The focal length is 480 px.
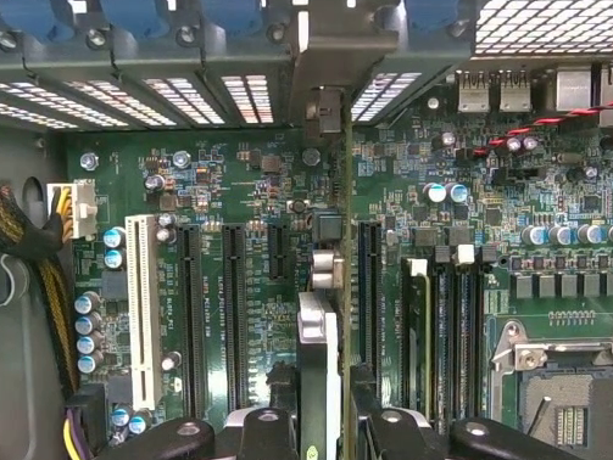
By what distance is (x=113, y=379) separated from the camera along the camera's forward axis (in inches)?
8.62

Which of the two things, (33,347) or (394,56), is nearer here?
(394,56)

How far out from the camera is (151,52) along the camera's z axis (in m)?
0.11

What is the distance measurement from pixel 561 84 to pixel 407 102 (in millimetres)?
72

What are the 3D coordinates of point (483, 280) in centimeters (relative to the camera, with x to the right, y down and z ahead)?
(8.1, 2.3, 22.3)

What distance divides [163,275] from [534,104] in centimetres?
18.0

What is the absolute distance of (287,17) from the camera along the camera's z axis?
0.11 meters

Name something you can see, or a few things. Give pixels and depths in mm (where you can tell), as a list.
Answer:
- gpu (319,342)
- motherboard (588,179): 224 mm

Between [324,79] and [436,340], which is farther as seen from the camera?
[436,340]

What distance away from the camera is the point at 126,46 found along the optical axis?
10.7cm

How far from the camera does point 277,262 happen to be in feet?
0.71

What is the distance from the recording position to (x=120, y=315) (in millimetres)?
219

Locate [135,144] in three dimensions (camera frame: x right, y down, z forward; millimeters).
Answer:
(-77, -39, 214)

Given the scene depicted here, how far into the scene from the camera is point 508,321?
226 mm

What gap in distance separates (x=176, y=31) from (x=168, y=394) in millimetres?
172

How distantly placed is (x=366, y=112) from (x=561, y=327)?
0.14 m

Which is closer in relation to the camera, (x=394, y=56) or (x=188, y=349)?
(x=394, y=56)

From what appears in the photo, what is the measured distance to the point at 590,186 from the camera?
0.22 meters
